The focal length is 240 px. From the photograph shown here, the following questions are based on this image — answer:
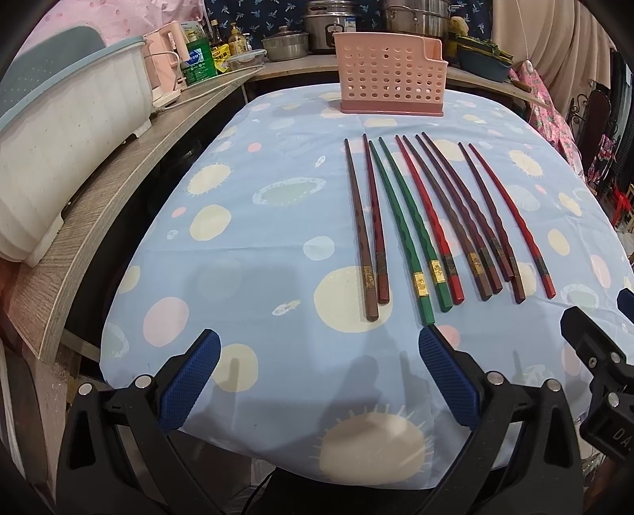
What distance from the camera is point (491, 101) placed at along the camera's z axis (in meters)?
0.430

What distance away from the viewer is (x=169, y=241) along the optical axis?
0.733 ft

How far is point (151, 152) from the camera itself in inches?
9.20

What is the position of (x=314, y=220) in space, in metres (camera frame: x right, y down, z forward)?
(-0.003, -0.032, 0.212)

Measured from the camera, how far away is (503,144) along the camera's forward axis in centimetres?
27.2

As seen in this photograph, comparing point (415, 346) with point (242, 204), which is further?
point (242, 204)

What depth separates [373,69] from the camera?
0.947ft

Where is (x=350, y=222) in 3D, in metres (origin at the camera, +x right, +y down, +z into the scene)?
(0.028, -0.030, 0.207)

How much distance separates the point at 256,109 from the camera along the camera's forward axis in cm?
42.3

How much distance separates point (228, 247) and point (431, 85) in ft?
1.298

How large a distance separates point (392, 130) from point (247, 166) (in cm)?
20.2

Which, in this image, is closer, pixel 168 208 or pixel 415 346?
pixel 415 346

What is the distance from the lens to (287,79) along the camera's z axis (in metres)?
0.589

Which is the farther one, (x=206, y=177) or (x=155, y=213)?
(x=155, y=213)

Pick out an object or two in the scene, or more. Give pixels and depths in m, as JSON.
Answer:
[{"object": "pink perforated holder", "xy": [390, 85], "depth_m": 0.308}, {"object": "table", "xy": [258, 253], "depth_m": 0.199}]

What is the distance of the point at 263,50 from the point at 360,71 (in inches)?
24.29

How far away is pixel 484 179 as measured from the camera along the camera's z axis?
0.226 metres

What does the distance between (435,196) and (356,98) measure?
0.242 m
